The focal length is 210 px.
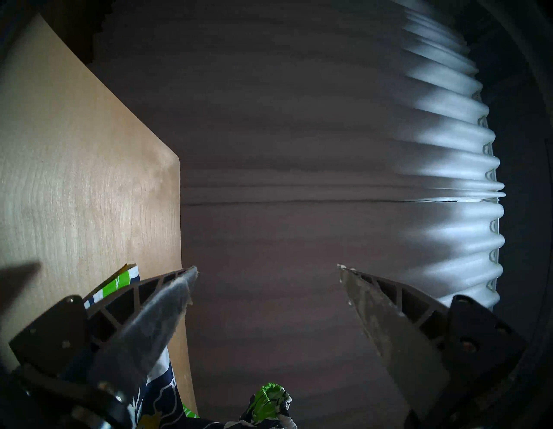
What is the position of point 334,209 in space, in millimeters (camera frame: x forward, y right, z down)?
(1052, 313, -17)

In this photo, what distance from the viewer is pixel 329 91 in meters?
1.04

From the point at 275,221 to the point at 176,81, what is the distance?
825 millimetres

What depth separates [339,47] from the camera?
106.1 centimetres

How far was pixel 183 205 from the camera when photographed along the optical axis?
93.7 centimetres

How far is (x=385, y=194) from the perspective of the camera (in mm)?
1095

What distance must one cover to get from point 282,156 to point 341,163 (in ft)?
1.00

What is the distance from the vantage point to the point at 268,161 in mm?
993

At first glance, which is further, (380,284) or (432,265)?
(432,265)

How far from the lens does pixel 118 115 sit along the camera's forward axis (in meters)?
0.22

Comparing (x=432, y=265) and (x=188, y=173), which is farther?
(x=432, y=265)

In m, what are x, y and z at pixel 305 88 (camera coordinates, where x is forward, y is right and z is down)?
(1.022, 0.169, -0.630)

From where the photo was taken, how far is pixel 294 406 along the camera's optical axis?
976 millimetres

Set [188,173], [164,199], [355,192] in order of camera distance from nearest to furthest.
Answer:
[164,199] < [188,173] < [355,192]

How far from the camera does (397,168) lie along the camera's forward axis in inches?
43.60

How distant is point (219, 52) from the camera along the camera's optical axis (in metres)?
0.95

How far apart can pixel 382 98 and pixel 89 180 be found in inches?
53.57

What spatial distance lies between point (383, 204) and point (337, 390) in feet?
3.46

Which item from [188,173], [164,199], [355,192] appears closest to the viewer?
[164,199]

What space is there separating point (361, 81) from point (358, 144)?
36.9 cm

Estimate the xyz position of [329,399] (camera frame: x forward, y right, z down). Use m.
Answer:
(1.007, 0.318, 1.033)

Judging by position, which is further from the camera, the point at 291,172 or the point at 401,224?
the point at 401,224

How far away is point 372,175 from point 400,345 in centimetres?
115.4
